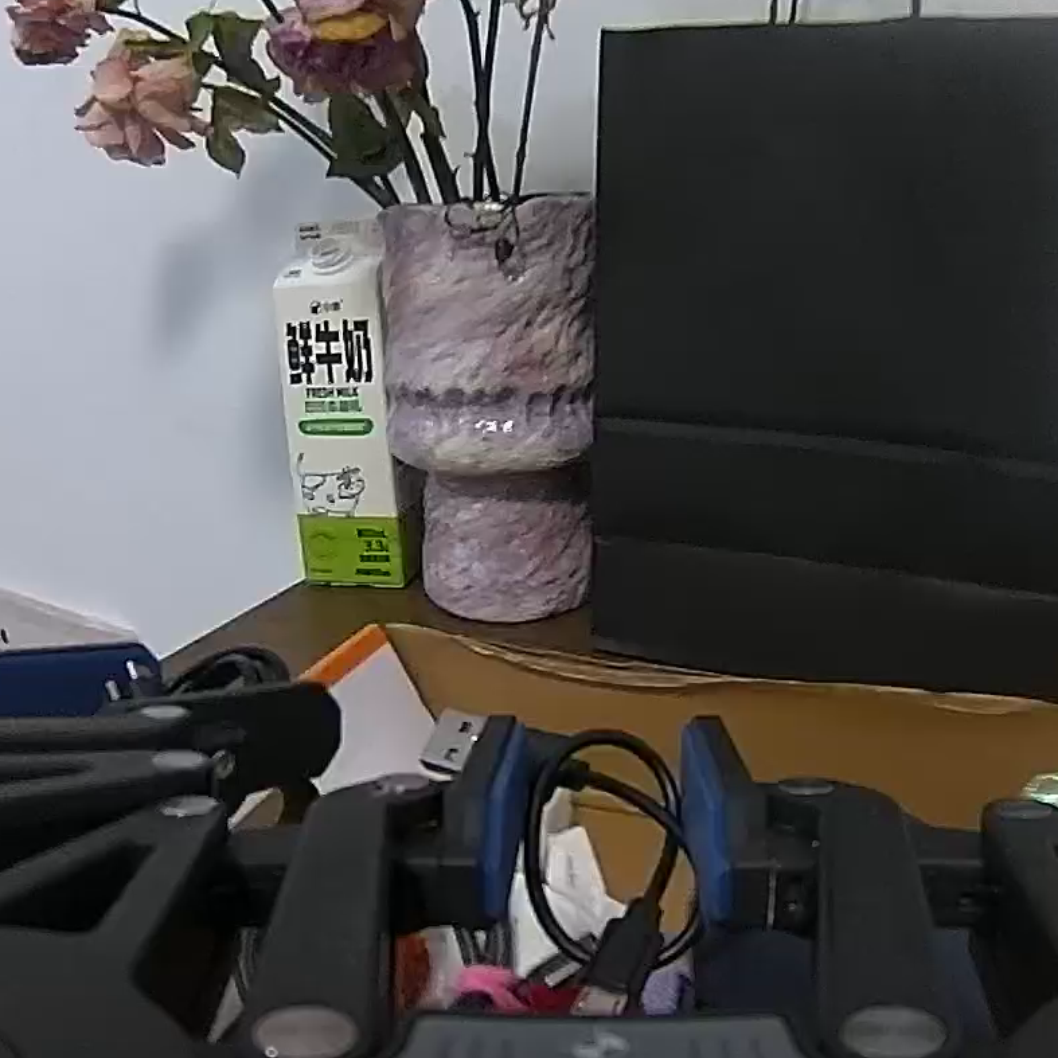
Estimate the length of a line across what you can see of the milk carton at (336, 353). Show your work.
True size ≈ 23.8 cm
Edge pixels: (320, 223), (366, 586)
Size in pixels = √((366 − 320)² + (586 − 223)²) = 366 px
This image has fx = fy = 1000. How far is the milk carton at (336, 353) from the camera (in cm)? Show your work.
Depth = focal length × true size ÷ size in pixels = 1000 × 23.8 ÷ 366 = 65.0 cm
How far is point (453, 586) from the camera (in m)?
0.593
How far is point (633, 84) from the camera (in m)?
0.466
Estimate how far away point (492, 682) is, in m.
0.403
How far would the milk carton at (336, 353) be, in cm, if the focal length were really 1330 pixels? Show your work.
Depth = focal length × true size ÷ size in pixels = 1330 × 23.8 ÷ 366 = 86.5 cm
